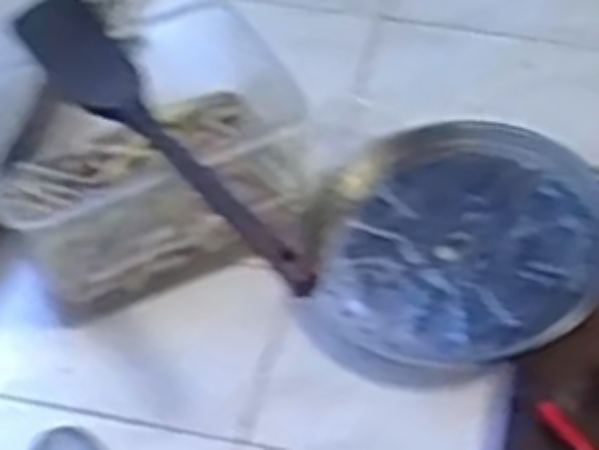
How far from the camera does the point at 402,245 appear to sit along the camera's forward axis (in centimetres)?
87.5

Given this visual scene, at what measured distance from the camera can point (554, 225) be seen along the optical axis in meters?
0.863

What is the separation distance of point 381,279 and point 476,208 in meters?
0.096

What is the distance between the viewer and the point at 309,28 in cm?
104.7

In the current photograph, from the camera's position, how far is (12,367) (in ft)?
2.725

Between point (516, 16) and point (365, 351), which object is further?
point (516, 16)

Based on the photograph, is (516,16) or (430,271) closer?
(430,271)

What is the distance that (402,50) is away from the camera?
3.364 ft

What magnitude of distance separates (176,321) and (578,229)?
297mm

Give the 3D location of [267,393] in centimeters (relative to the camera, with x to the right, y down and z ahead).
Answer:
(-2.2, 11.4, 80.0)

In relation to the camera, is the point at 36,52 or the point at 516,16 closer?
the point at 36,52

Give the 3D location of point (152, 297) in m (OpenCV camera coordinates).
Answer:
(-0.106, 0.052, 0.858)

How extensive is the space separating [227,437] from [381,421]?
10.3 cm

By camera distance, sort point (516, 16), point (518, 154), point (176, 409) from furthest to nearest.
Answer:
point (516, 16) → point (518, 154) → point (176, 409)

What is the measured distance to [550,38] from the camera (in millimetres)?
1027

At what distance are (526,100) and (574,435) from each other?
0.321 m

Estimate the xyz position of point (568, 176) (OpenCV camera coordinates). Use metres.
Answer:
(0.202, -0.037, 0.886)

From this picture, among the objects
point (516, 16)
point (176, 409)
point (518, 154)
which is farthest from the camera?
point (516, 16)

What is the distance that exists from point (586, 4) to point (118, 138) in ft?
1.449

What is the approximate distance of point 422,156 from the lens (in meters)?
0.913

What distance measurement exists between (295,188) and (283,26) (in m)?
0.220

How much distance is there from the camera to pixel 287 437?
78.3cm

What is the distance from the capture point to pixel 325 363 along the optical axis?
807mm
